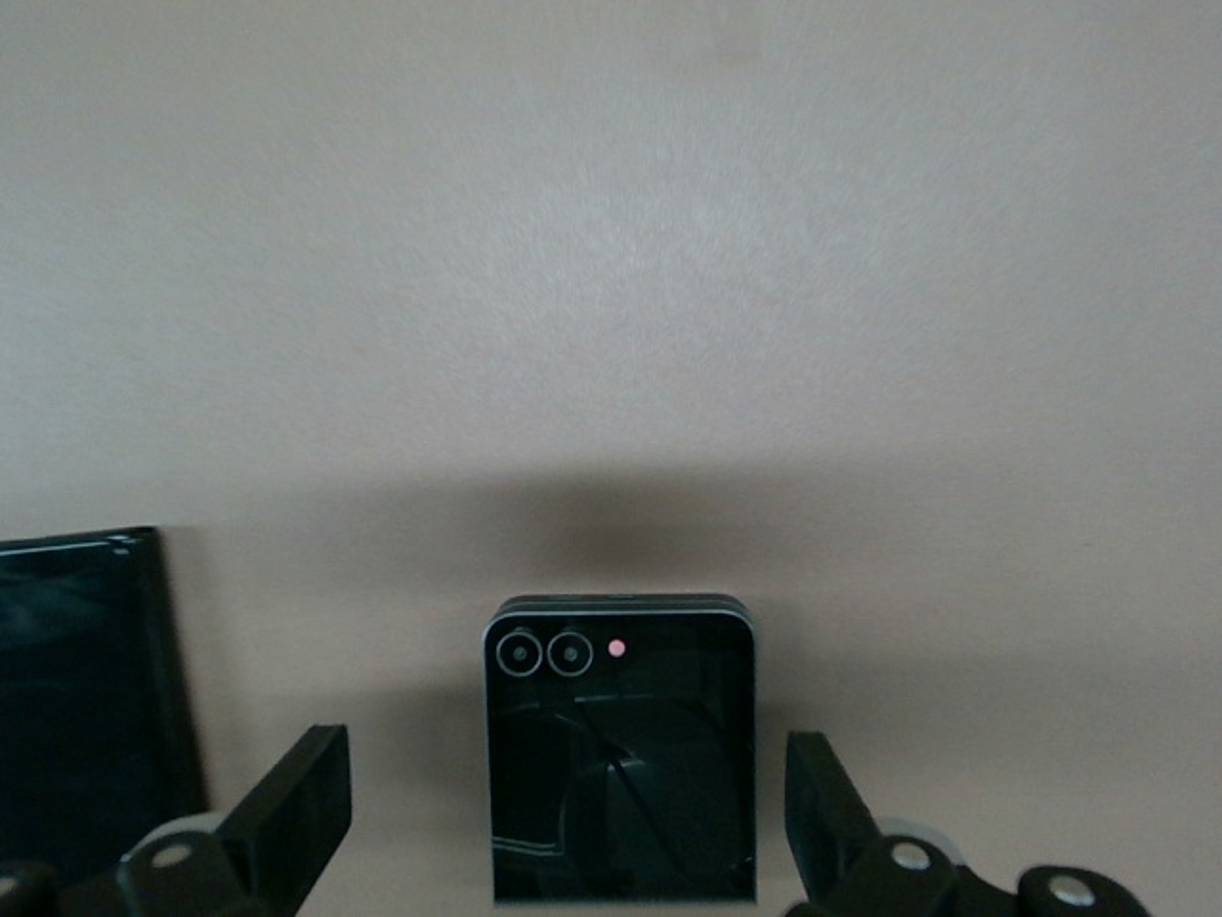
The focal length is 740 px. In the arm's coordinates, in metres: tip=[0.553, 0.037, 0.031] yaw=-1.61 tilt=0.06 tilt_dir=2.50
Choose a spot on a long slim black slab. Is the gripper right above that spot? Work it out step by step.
Long slim black slab: pixel (86, 698)
Spot straight below the gripper: (576, 715)
Error right in the image ~ -0.132 m
Error up in the image ~ -0.002 m
Image right, in the arm's axes = (cos(yaw), sin(yaw)) = (cos(-1.61), sin(-1.61)) = (-0.039, -0.999)
Image up, in the arm's axes = (-sin(yaw), cos(yaw)) = (0.999, -0.039)
Move = error right * image right + error up * image up = -0.132 * (-0.039, -0.999) + (-0.002) * (0.999, -0.039) = (0.003, 0.132) m
New position = tip + move = (0.553, 0.037) + (0.003, 0.132) = (0.556, 0.169) m
Distance to move = sqrt(0.003**2 + 0.132**2) = 0.132 m
Lined up (within 0.02 m)? 0.132 >= 0.02, so no
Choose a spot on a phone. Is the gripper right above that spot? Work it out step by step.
Phone: pixel (619, 749)
Spot straight below the gripper: (576, 715)
Error right in the image ~ 0.010 m
Error up in the image ~ -0.010 m
Image right, in the arm's axes = (cos(yaw), sin(yaw)) = (cos(-1.61), sin(-1.61)) = (-0.039, -0.999)
Image up, in the arm's axes = (-sin(yaw), cos(yaw)) = (0.999, -0.039)
Move = error right * image right + error up * image up = 0.010 * (-0.039, -0.999) + (-0.010) * (0.999, -0.039) = (-0.010, -0.010) m
New position = tip + move = (0.553, 0.037) + (-0.010, -0.010) = (0.543, 0.027) m
Distance to move = sqrt((-0.010)**2 + (-0.010)**2) = 0.014 m
Lined up (within 0.02 m)? 0.014 < 0.02, so yes
